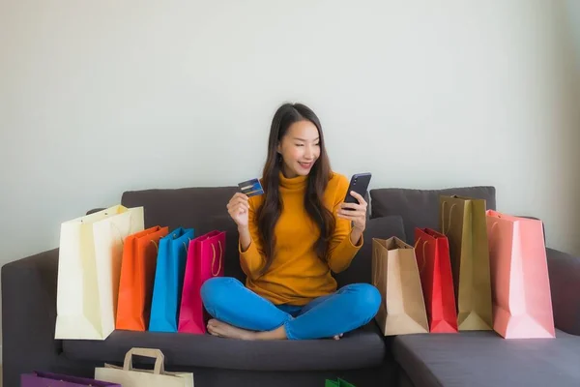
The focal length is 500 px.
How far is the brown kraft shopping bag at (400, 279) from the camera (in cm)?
156.0
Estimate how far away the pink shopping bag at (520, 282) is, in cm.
149.7
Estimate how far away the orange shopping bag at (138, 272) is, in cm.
162.7
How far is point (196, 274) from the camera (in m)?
1.645
